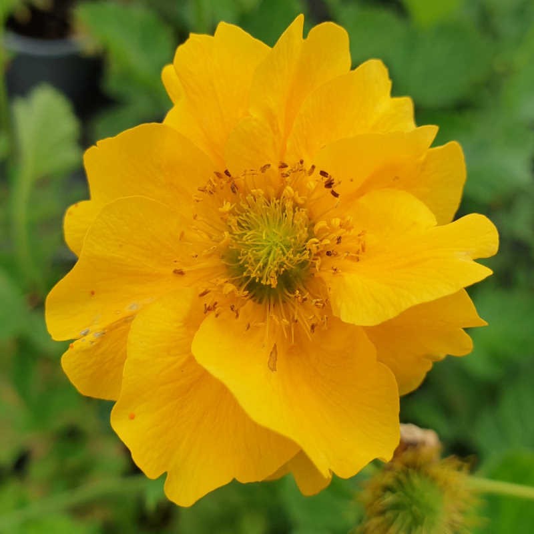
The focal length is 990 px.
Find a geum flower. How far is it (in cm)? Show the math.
Pixel: (267, 266)
Edges: (180, 503), (347, 39)
Apparent size = √((347 − 180)² + (503 − 39)²) = 493 px
Actual size ≈ 4.4 cm
Distance = focal length × actual size / apparent size = 990 × 4.4 / 493 = 8.8 cm
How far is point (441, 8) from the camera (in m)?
0.13
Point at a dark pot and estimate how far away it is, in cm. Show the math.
Pixel: (54, 69)
Edges: (5, 47), (98, 87)
Apparent size = √((98 − 5)² + (87 − 47)²) = 101 px
Actual size ≈ 1.9 cm
Distance = focal length × actual size / apparent size = 990 × 1.9 / 101 = 18.6 cm
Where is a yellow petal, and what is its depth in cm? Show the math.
Pixel: (185, 410)
Edges: (135, 320), (227, 482)
Apparent size = √((227 − 135)² + (482 − 320)²) = 186 px
Actual size ≈ 1.6 cm
Distance = focal length × actual size / apparent size = 990 × 1.6 / 186 = 8.5 cm
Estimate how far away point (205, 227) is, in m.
0.09
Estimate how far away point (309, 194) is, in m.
0.09
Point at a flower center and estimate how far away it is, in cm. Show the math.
Pixel: (268, 246)
Edges: (260, 191), (271, 300)
Apparent size = √((271 − 260)² + (300 − 191)²) = 110 px
Actual size ≈ 1.0 cm
Distance = focal length × actual size / apparent size = 990 × 1.0 / 110 = 9.0 cm
